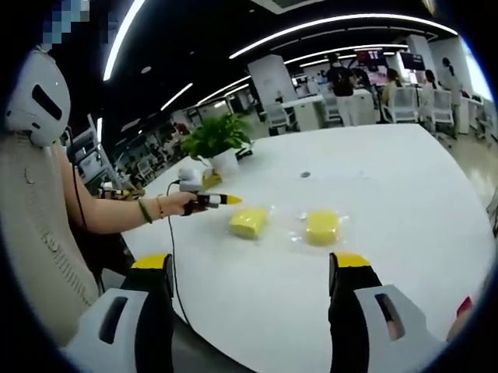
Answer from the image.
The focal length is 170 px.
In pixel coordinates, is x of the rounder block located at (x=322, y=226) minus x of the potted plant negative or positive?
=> positive
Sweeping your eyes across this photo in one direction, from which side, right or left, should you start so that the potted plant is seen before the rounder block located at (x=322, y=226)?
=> left
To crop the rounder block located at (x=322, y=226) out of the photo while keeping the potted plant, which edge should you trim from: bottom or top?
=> bottom
